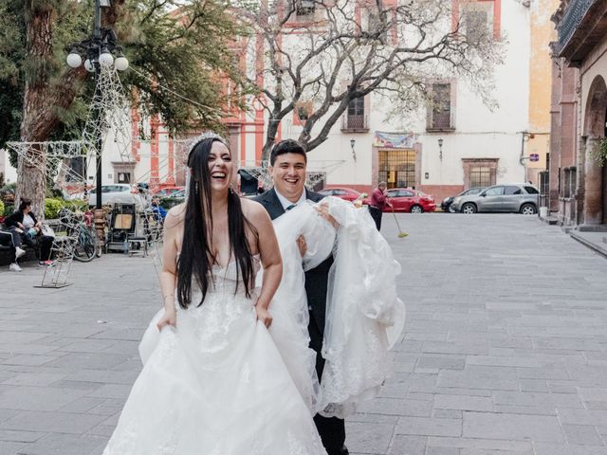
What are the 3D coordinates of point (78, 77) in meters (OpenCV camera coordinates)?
(-5.26, -3.51, 18.44)

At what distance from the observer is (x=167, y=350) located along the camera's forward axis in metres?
3.22

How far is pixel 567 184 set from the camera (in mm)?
23797

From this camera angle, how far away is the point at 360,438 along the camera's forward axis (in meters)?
4.54

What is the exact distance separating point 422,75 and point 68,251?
18.7 metres

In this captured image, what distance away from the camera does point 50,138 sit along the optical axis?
78.0ft

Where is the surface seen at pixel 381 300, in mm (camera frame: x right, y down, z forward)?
(377, 354, 3803)

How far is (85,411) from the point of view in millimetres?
5031

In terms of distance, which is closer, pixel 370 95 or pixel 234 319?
pixel 234 319

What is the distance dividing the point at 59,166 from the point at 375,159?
2518 cm

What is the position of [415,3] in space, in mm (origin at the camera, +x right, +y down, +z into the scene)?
(3684, -7353, 25875)

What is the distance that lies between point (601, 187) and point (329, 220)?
18.6 meters

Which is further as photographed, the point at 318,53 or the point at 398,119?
the point at 398,119

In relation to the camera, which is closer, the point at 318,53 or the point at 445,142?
the point at 318,53

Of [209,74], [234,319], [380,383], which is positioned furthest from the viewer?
[209,74]

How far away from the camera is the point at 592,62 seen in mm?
20016

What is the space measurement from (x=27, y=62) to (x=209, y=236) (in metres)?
16.1

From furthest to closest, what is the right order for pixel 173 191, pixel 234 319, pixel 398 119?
pixel 398 119
pixel 173 191
pixel 234 319

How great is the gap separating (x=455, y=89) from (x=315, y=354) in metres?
39.1

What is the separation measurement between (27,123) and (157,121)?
1002cm

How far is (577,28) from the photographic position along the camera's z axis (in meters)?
18.0

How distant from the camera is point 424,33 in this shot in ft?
79.5

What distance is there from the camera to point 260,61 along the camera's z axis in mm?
29078
